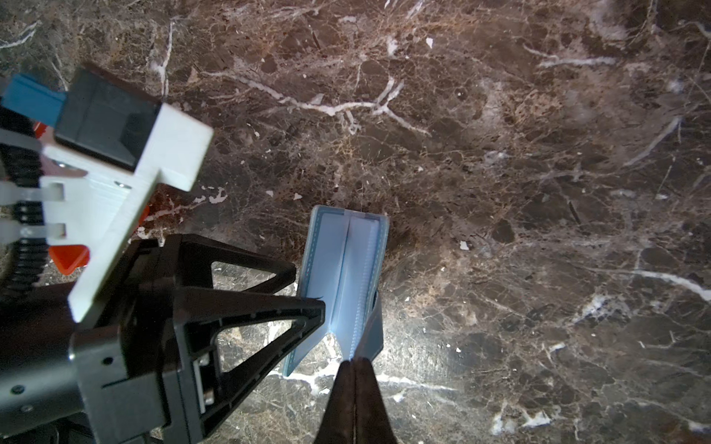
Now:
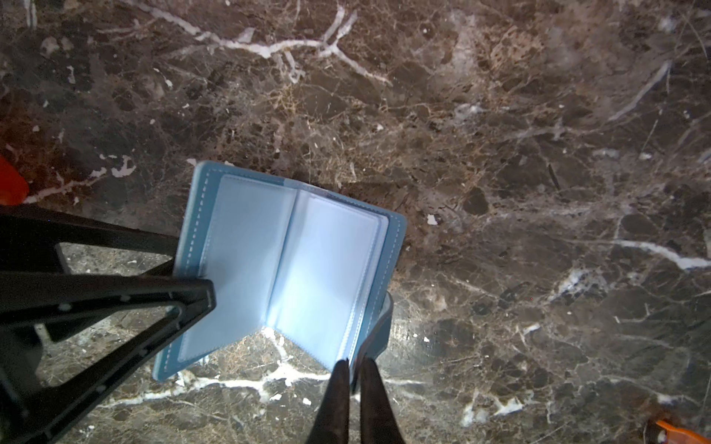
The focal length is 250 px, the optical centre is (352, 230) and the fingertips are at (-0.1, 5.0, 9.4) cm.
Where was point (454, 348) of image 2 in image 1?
[484, 360]
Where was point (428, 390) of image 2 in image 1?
[459, 396]
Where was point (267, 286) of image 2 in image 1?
[333, 299]
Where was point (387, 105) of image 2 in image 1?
[427, 151]
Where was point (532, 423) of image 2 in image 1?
[560, 438]
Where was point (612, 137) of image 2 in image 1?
[628, 180]
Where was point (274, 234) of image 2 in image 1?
[339, 256]
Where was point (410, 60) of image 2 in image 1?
[446, 117]
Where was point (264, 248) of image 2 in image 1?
[334, 268]
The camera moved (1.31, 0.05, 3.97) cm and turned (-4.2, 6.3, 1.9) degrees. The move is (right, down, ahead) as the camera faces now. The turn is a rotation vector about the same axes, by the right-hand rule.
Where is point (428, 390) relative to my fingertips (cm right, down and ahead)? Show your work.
Same point in image 1: (459, 396)
Lens distortion: small
With the camera's turn undone = (459, 396) rotated by (4.2, -6.3, -1.9) degrees = (429, 362)
Disparity in y = 362 - 390 = -28 px
Pixels from centre = 362 - 230 = 132 px
Depth = (focal length * move down - pixels from centre * move ahead) / disparity = (250 * 0.05 - 132 * 3.97) / (-28) = (12.5 - 524.04) / (-28) = -511.54 / (-28) = 18.3 cm
Right of the camera: about 5.5 cm
Down from the camera: about 10.9 cm
From the fingertips = (right, down, depth) - fingertips = (5.5, 10.9, 18.3) - (-0.1, 5.0, 9.4) = (5.6, 5.9, 8.9) cm
Would closing now pinch that exact spot? no
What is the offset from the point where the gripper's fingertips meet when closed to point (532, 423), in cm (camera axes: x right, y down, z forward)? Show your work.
Same point in image 1: (560, 438)
Lens distortion: small
With the camera's turn undone = (560, 438) rotated by (4.2, -6.3, -1.9) degrees = (514, 389)
Disparity in y = 389 - 423 = -34 px
Pixels from centre = 389 - 230 = 159 px
Depth = (focal length * move down - pixels from centre * move ahead) / disparity = (250 * 0.05 - 159 * 3.97) / (-34) = (12.5 - 631.23) / (-34) = -618.73 / (-34) = 18.2 cm
Right of the camera: about 13.2 cm
Down from the camera: about 13.2 cm
From the fingertips = (right, down, depth) - fingertips = (13.2, 13.2, 18.2) - (-0.1, 5.0, 9.4) = (13.3, 8.2, 8.8) cm
Would closing now pinch that exact spot? no
